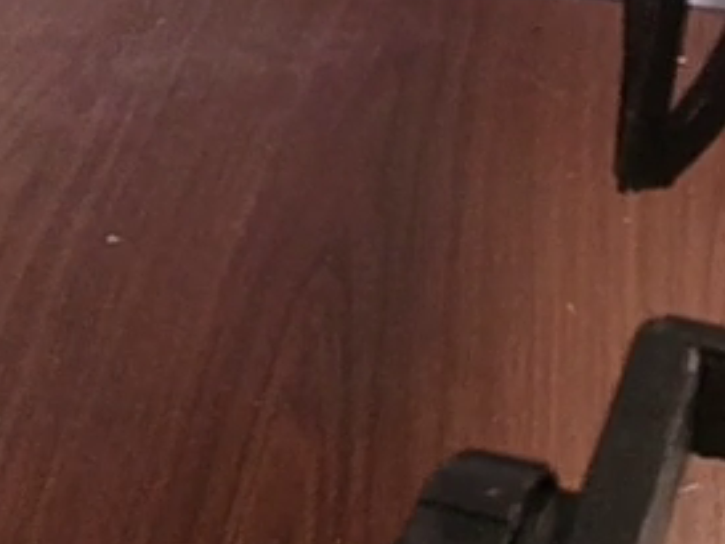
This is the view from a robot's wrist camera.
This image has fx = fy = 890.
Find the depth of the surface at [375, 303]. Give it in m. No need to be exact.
about 0.39 meters

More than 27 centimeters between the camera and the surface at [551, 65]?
yes

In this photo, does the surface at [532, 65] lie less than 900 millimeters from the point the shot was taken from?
yes

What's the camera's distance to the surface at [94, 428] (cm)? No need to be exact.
about 35 centimeters

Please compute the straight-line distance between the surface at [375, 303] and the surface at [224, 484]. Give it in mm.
about 104 millimeters

